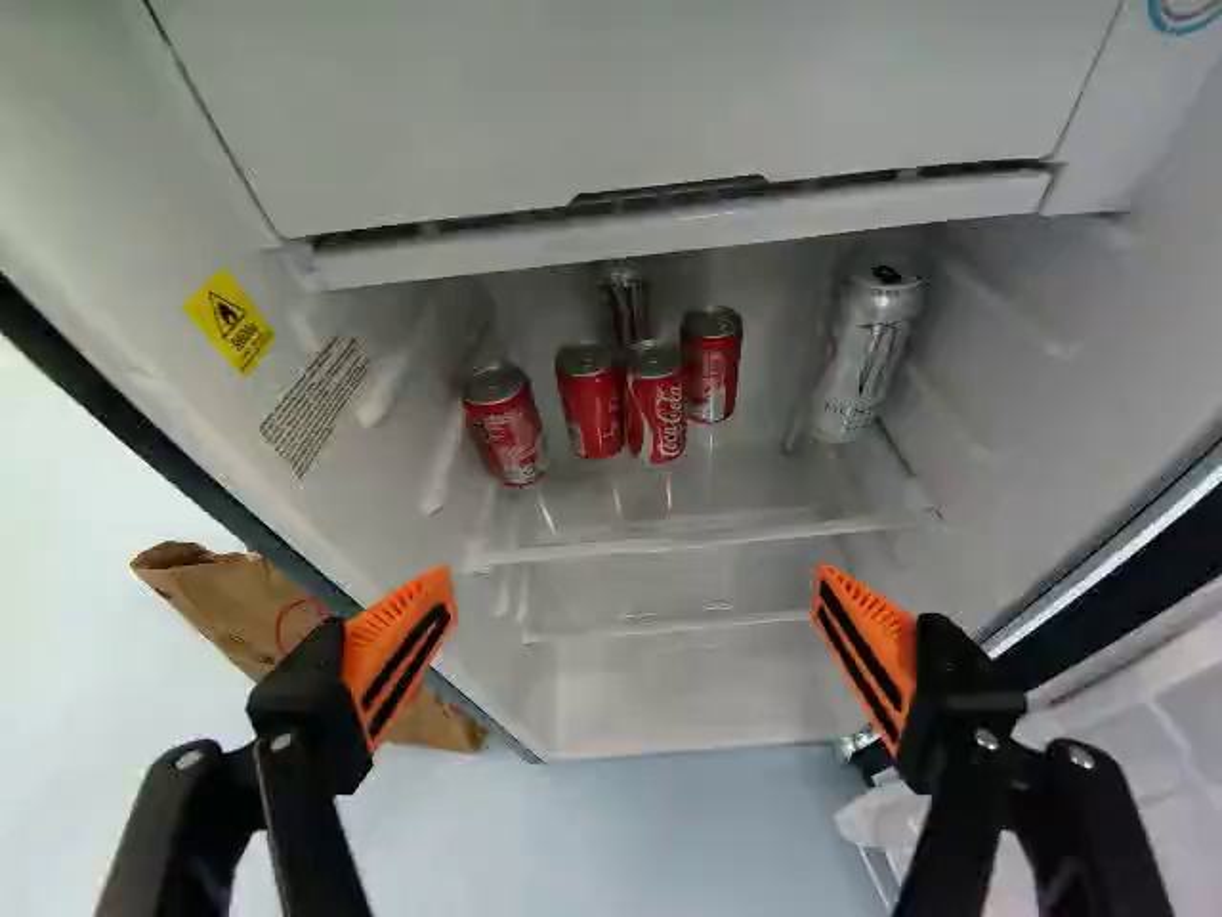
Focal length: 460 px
If you widened the canvas to add room next to the silver lid on the side away from the silver can @ (881,297), which edge would you extend, left or right?
left

Suppose another picture is butted against this photo's right edge. Is the fridge @ (396,190) nearer that shared border than the opposite edge?
no

Explaining to a person looking back at the camera: is the silver can @ (881,297) on their left or right relative to the silver lid?
left

Of the two sideways gaps around the fridge @ (396,190), is the gap to the left border the smaller one?
yes

